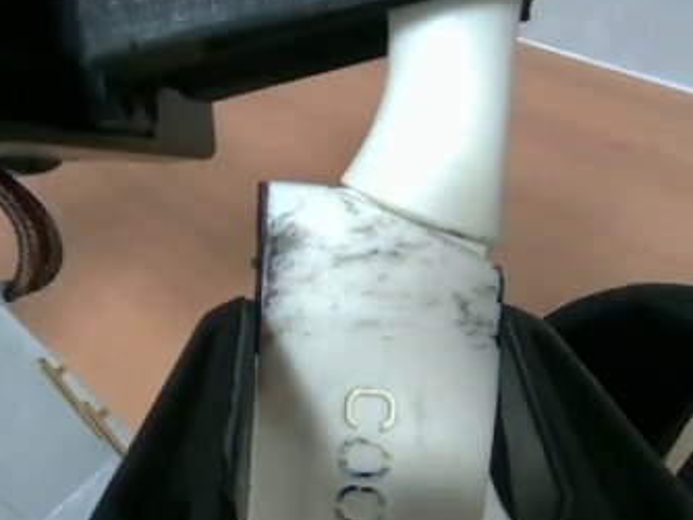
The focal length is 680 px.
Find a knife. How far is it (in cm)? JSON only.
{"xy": [442, 96], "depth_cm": 11.9}
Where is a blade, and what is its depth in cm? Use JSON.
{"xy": [378, 448], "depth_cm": 12.2}
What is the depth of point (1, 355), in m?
1.109
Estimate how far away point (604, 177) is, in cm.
60.8
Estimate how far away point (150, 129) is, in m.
0.147
